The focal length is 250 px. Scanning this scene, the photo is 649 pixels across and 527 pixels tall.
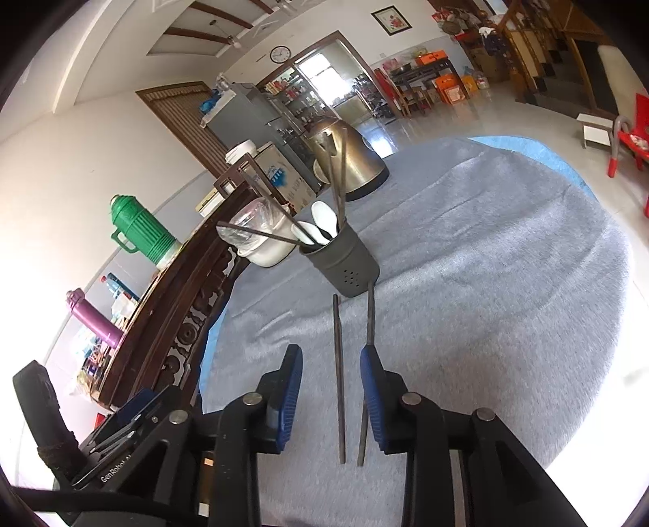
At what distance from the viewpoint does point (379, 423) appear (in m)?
0.069

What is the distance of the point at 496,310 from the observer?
214 mm

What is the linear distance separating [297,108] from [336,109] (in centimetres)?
74.0

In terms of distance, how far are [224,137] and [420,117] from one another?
2744mm

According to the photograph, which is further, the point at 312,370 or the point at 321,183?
the point at 321,183

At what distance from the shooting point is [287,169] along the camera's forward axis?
7.698 feet

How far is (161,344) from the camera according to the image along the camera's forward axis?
482mm

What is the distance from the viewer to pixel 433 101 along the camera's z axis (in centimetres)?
299.8

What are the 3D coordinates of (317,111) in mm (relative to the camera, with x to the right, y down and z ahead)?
(-194, -3107, 3646)

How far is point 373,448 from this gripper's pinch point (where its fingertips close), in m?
0.148

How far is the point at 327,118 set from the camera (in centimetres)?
50.5

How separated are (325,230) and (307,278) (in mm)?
152

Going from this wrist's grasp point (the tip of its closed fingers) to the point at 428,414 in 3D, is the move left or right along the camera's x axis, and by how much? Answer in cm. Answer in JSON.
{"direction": "right", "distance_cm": 3.0}

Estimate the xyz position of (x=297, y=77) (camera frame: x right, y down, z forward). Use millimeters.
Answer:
(-538, -3638, 3200)

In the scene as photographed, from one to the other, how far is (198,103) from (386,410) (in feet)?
12.458

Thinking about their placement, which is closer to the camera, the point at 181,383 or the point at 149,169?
the point at 181,383

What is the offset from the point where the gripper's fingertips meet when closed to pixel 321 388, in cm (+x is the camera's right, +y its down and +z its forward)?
(-1.1, 9.1, 16.2)

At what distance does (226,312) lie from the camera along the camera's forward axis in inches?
24.52

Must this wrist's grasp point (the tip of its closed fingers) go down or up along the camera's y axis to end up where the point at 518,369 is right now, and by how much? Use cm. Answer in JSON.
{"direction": "down", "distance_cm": 3.8}

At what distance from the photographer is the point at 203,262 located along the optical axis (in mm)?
678

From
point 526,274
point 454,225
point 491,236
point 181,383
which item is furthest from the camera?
point 181,383

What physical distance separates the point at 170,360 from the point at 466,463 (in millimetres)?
622

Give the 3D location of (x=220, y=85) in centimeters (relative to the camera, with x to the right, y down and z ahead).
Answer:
(-126.4, -233.5, 198.5)

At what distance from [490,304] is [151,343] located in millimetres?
641

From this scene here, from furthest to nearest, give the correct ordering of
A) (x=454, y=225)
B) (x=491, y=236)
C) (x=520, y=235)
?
(x=454, y=225) > (x=491, y=236) > (x=520, y=235)

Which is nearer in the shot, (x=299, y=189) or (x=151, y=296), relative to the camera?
(x=151, y=296)

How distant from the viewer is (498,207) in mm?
290
